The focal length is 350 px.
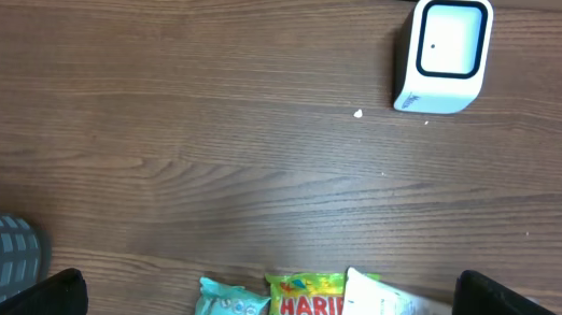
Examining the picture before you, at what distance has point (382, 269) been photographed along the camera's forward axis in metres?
0.435

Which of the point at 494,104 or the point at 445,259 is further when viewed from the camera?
the point at 494,104

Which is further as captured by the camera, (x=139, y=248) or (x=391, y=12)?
(x=391, y=12)

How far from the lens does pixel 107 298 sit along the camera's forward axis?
419mm

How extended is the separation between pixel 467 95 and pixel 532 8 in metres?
0.206

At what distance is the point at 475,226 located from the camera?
0.448 meters

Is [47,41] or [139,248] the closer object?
[139,248]

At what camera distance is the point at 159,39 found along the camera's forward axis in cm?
48.4

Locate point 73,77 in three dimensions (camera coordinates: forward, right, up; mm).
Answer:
(470, -287, 110)

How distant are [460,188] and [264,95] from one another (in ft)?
0.925

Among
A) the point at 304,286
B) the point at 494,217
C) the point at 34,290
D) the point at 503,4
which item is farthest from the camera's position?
the point at 503,4

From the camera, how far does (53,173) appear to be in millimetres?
445

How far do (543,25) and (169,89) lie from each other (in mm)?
524

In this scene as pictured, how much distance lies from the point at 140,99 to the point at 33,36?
18.6 cm

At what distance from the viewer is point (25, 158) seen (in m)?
0.448

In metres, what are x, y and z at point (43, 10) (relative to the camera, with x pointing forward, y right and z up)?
(0.488, -0.342, 0.212)

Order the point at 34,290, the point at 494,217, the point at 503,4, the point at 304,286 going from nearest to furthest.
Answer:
the point at 34,290
the point at 304,286
the point at 494,217
the point at 503,4

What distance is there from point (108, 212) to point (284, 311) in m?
0.254

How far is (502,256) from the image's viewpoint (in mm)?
442

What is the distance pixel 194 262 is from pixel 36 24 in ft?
1.335

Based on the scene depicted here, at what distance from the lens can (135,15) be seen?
0.490 metres

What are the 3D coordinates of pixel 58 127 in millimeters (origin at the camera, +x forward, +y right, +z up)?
(457, -301, 41)

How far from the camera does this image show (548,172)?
1.522 feet
